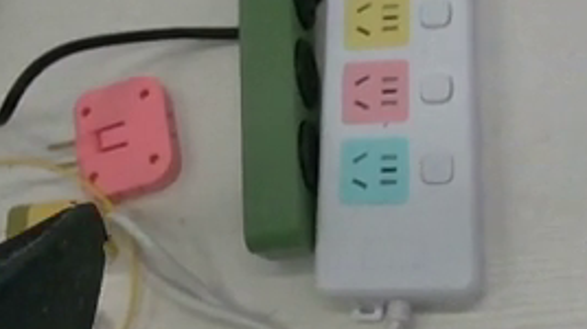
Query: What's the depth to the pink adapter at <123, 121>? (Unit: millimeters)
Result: 479 mm
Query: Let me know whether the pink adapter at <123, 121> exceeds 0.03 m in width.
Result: yes
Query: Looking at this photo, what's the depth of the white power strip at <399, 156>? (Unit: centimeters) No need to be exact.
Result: 43 cm
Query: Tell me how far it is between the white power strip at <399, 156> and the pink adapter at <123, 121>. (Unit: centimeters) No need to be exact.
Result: 16 cm
